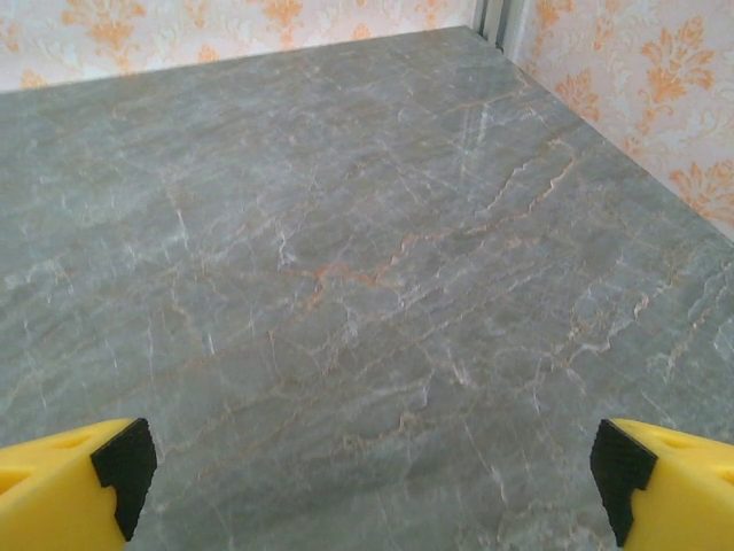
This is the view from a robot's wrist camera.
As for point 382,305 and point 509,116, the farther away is point 509,116.
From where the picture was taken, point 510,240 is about 23.2 cm away.
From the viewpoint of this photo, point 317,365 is 18.5 cm away.
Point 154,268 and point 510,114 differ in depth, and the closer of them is point 154,268.
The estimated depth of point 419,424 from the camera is 16.8 cm.
